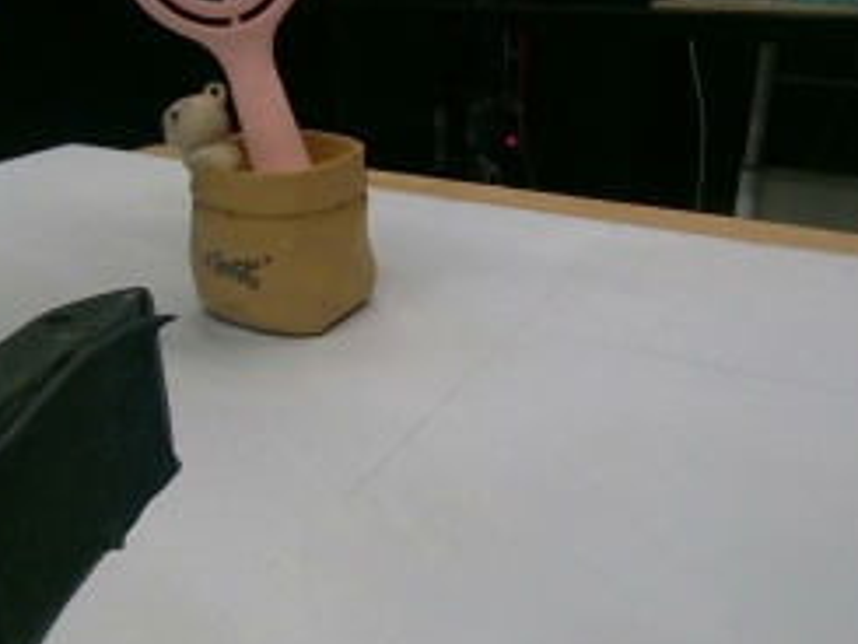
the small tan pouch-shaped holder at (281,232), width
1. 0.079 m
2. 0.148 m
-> 1
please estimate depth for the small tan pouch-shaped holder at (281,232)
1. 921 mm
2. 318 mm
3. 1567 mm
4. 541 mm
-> 2
